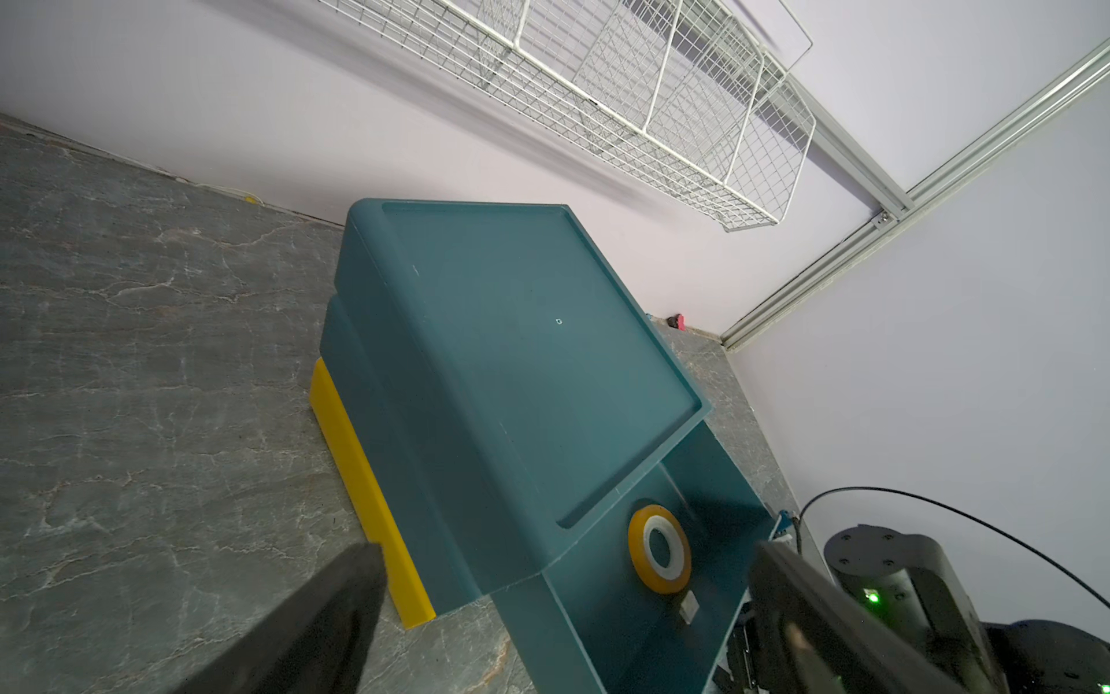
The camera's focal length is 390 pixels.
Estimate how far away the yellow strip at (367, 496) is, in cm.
28.1
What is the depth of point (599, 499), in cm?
19.6
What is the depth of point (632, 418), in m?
0.242
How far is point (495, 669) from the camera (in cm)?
32.5
